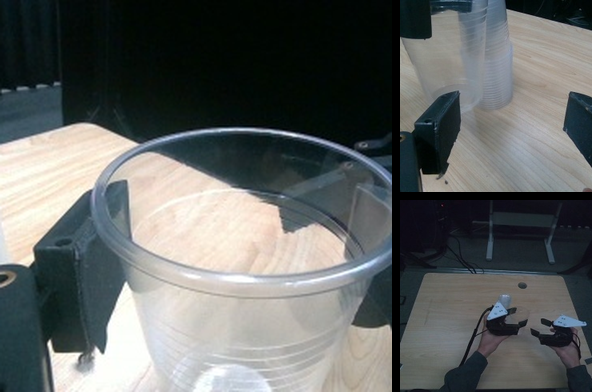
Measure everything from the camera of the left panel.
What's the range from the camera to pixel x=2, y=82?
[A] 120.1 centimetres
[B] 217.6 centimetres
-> [B]
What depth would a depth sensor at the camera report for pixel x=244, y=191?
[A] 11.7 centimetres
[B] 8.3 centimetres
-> [A]
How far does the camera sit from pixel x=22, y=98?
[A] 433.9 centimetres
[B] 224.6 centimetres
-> [B]
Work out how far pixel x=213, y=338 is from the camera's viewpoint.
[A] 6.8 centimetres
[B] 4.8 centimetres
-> [A]
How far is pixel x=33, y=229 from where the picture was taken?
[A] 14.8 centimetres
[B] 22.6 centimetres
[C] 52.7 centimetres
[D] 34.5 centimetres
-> [D]
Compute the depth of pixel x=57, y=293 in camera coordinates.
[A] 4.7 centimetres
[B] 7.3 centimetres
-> [B]
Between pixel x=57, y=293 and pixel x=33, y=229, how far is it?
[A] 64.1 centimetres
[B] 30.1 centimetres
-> [B]
